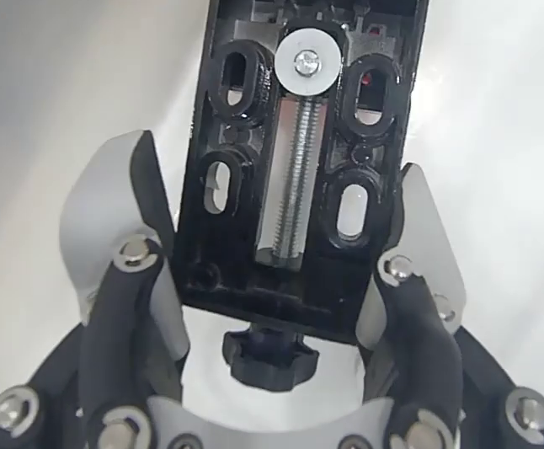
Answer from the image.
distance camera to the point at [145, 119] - 17.1cm.
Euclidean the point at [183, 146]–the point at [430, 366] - 13.0cm.
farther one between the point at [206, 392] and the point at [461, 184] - The point at [206, 392].
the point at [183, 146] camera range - 17.0cm.
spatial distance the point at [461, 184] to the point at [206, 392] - 14.3cm.
